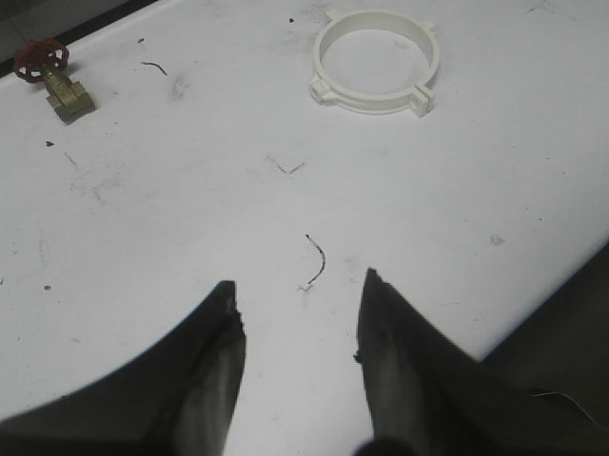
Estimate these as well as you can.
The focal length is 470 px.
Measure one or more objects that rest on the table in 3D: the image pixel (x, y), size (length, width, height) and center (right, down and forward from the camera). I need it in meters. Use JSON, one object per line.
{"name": "white plastic ring", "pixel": [420, 98], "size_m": [0.124, 0.119, 0.020], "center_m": [0.069, -0.164, 0.449]}

